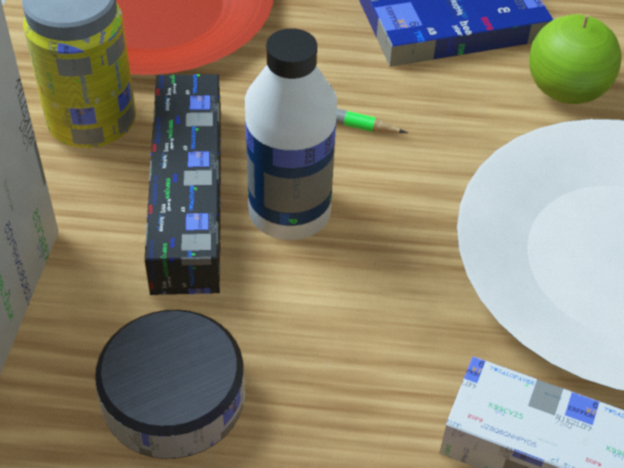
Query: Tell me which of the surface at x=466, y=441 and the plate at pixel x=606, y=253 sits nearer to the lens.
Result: surface at x=466, y=441
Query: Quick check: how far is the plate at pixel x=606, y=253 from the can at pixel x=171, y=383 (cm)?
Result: 30
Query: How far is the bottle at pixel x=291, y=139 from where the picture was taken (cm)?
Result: 64
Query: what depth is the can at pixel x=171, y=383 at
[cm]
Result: 60
